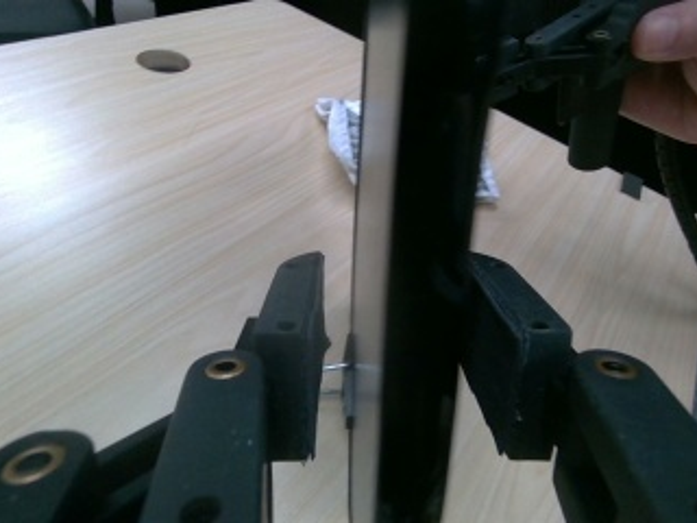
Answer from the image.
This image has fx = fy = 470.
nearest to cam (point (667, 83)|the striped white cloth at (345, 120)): point (667, 83)
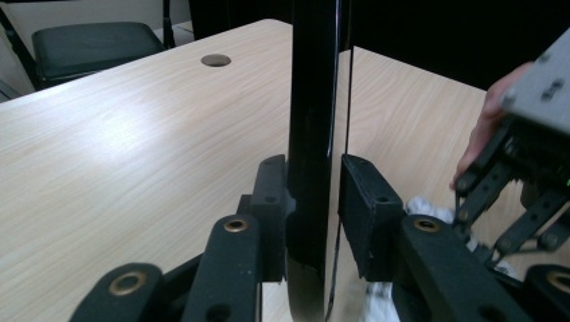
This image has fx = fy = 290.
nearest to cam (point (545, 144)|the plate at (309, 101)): the plate at (309, 101)
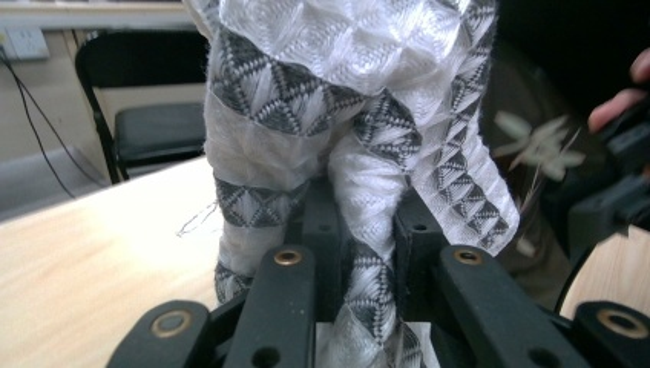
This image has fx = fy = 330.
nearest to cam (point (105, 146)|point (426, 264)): point (426, 264)
